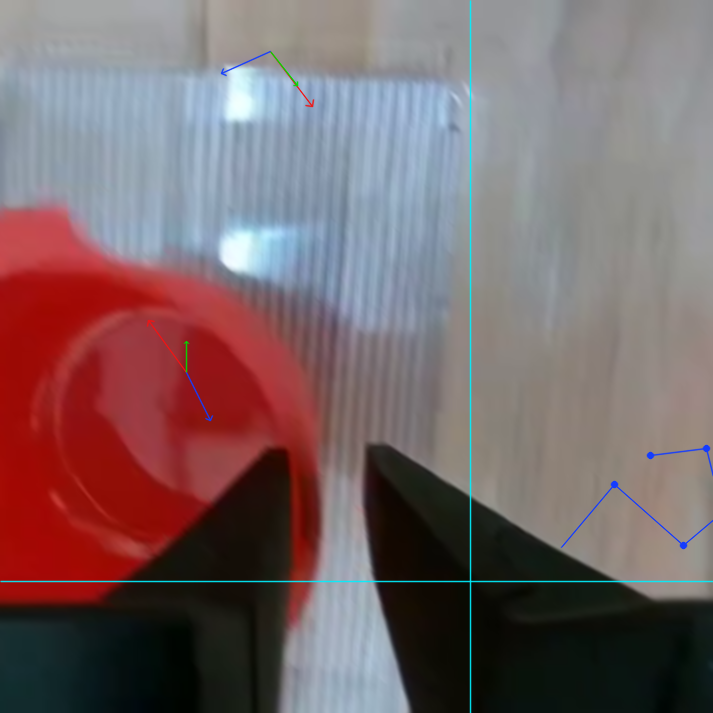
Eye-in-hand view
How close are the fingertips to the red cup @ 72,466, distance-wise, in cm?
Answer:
6.9
